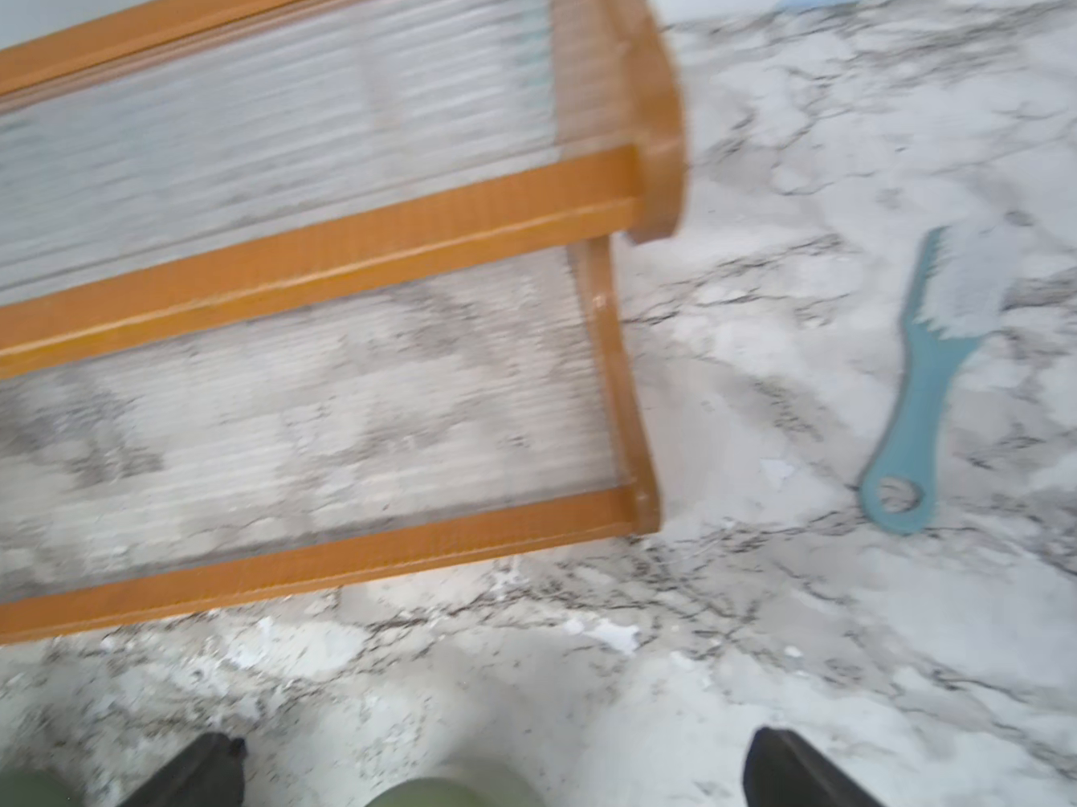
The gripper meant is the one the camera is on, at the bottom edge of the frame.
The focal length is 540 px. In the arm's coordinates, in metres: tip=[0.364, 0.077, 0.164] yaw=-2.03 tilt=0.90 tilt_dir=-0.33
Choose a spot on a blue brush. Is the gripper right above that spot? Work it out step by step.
Blue brush: at (967, 267)
Going straight down, the gripper lands at: (541, 741)
Gap right in the image ≈ 0.216 m
Gap up in the image ≈ 0.196 m
Image right, in the arm's axes = (cos(yaw), sin(yaw)) = (cos(-2.03), sin(-2.03)) = (-0.443, -0.896)
Image up, in the arm's axes = (-sin(yaw), cos(yaw)) = (0.896, -0.443)
Move = gap right * image right + gap up * image up = 0.216 * (-0.443, -0.896) + 0.196 * (0.896, -0.443) = (0.080, -0.280) m
Target = tip + move = (0.364, 0.077) + (0.080, -0.280) = (0.444, -0.203) m
Length of the move = sqrt(0.080^2 + (-0.280)^2) = 0.291 m
Lined up (within 0.02 m)? 0.291 >= 0.02, so no
